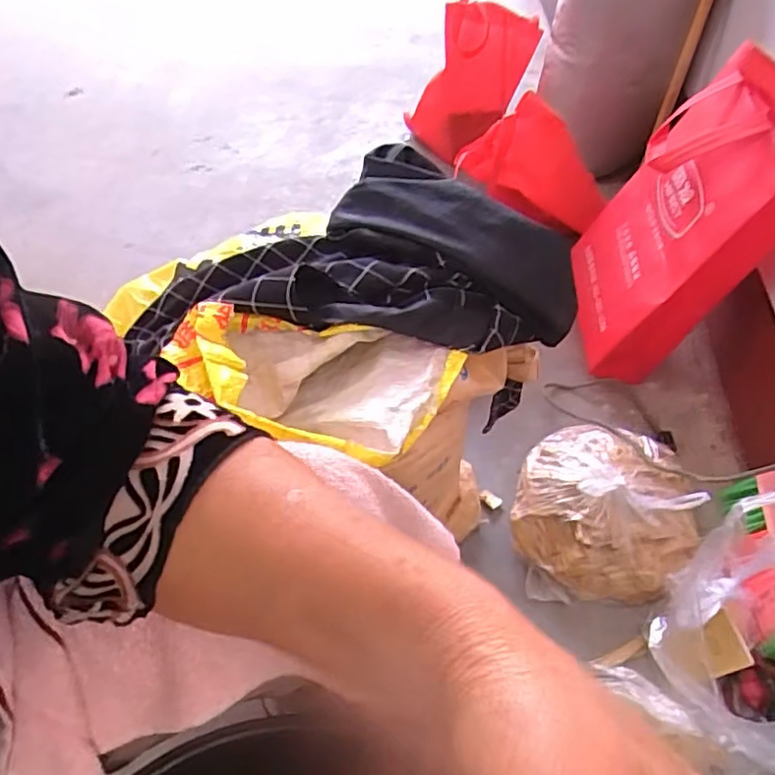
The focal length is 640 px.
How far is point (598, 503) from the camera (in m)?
0.797
